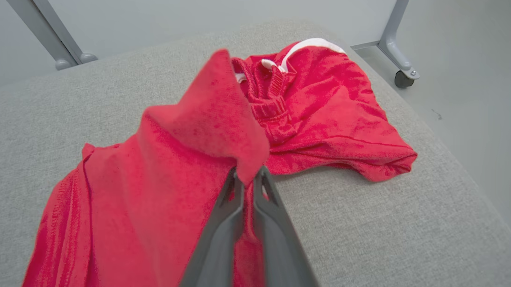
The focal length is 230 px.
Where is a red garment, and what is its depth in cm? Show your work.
Location: (315, 127)
Edge pixels: (22, 285), (367, 78)
Apparent size = √((367 − 22)² + (285 − 78)²) = 402 px
Physical size ≈ 36.6 cm
Distance from the camera = focal length × physical size / apparent size = 230 × 36.6 / 402 = 20.9 cm
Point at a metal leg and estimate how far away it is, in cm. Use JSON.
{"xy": [387, 44], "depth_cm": 84.2}
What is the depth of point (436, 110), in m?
0.743
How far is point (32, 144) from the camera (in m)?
0.253
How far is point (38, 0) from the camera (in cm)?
48.4
